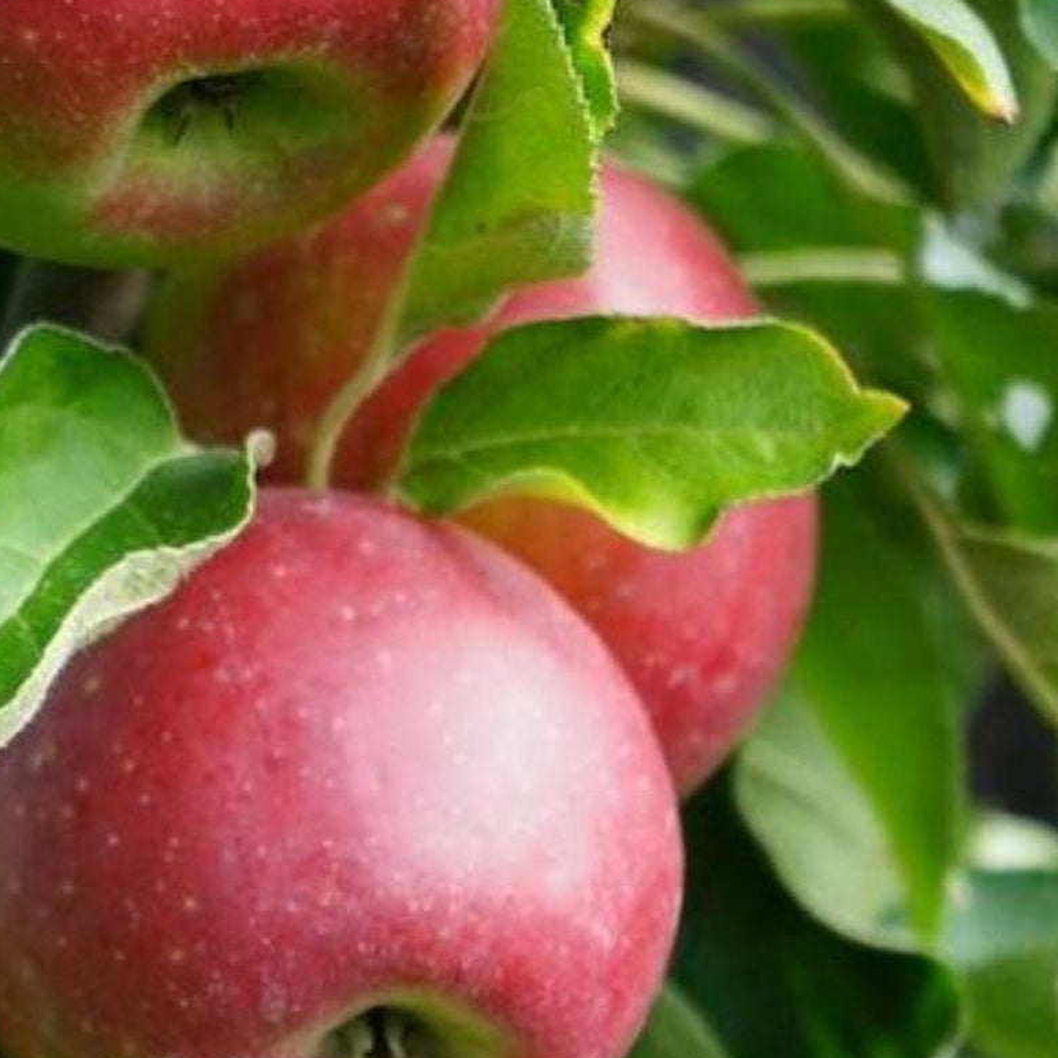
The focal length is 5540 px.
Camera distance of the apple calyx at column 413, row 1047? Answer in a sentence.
That's 0.554 metres.

